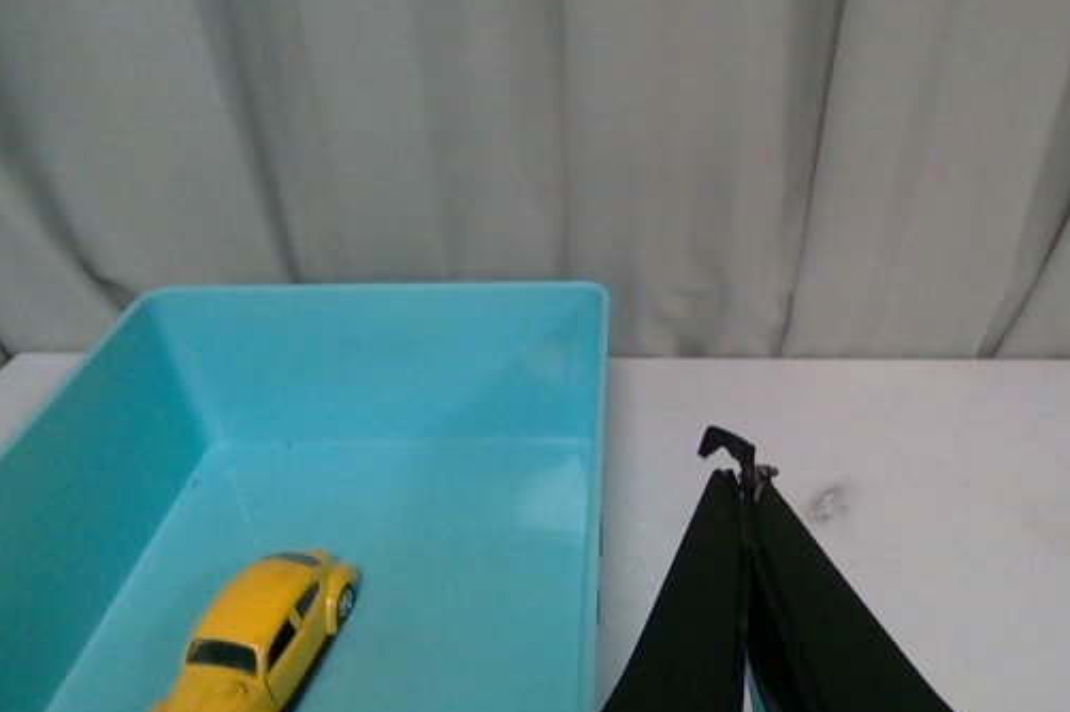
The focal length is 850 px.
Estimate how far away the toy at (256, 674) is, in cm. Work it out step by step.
Physical span ≈ 4.6 cm
Edges: (190, 638), (294, 696)
Span in pixels = √((294 − 190)² + (696 − 638)²) = 119 px
Depth = focal length × physical span / span in pixels = 850 × 4.6 / 119 = 32.9 cm
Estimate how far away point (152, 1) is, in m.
0.40
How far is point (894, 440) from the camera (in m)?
0.50
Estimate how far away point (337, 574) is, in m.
0.38
